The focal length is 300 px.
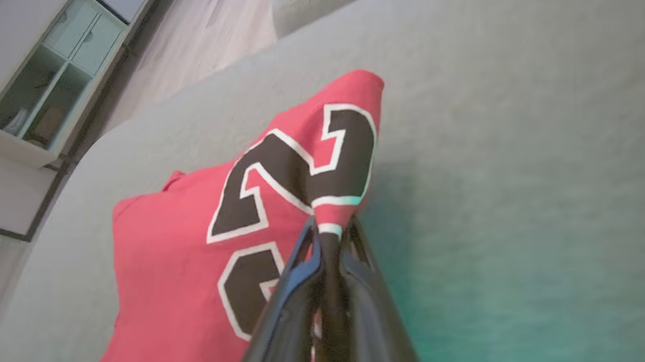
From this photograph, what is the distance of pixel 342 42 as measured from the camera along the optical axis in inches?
9.65

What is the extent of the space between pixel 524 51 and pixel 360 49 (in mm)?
109

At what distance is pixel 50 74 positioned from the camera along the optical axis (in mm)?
1695

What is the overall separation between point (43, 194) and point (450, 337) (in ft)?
7.98

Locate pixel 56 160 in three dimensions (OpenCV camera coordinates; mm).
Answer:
(-1554, -121, 1762)

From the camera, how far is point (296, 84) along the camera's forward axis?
0.820 ft

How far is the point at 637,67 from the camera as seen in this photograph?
121mm

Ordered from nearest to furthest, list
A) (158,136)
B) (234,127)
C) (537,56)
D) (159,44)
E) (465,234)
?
(465,234) < (537,56) < (234,127) < (158,136) < (159,44)

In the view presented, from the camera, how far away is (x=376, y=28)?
0.23 meters

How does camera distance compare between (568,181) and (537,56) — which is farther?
(537,56)

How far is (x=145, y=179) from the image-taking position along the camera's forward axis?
32.6 cm

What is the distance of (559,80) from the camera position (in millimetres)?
137

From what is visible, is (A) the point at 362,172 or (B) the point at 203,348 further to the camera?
(B) the point at 203,348

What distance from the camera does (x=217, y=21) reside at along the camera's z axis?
158.6 centimetres

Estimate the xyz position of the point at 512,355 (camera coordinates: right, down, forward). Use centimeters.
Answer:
(6.7, 6.2, 10.1)

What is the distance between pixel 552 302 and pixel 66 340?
1.284 ft

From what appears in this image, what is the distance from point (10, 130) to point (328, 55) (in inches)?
82.07
